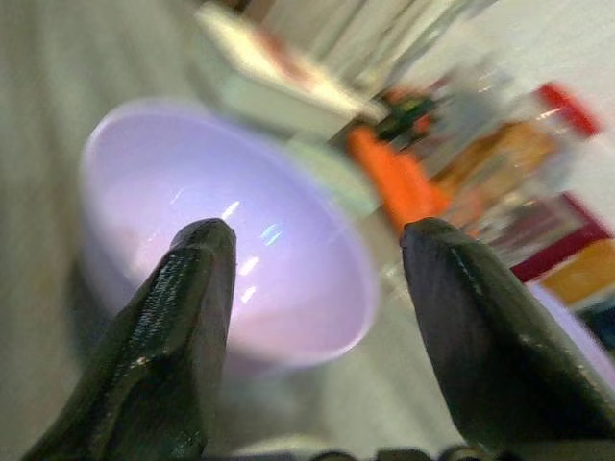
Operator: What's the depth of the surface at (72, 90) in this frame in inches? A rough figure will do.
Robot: 9
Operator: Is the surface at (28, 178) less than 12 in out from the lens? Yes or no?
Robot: yes
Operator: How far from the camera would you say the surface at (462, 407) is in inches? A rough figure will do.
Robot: 3
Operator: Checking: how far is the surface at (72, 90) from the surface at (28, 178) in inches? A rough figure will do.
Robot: 4
